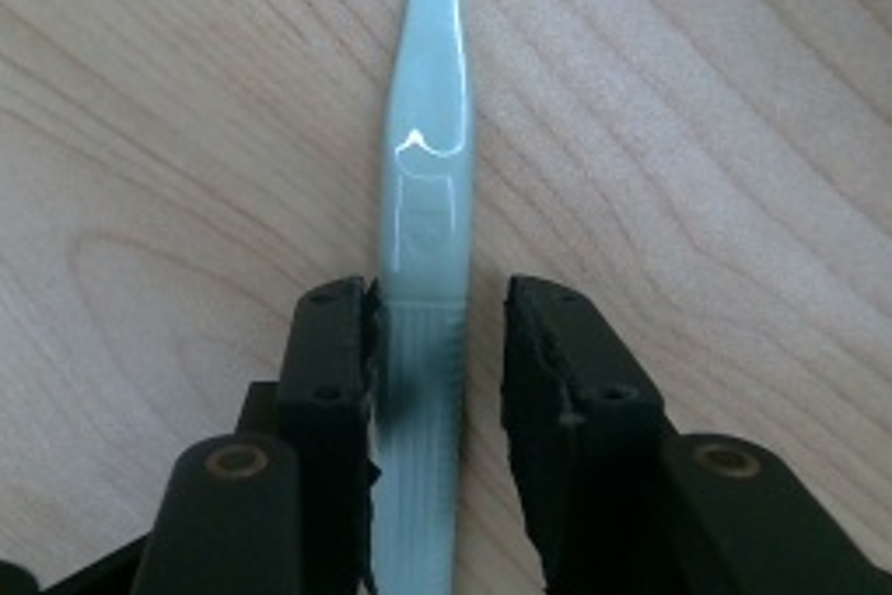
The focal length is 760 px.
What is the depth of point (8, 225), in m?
0.110
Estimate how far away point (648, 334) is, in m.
0.112
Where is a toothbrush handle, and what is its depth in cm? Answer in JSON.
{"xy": [425, 232], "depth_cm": 10.6}
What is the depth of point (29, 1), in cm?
10.4
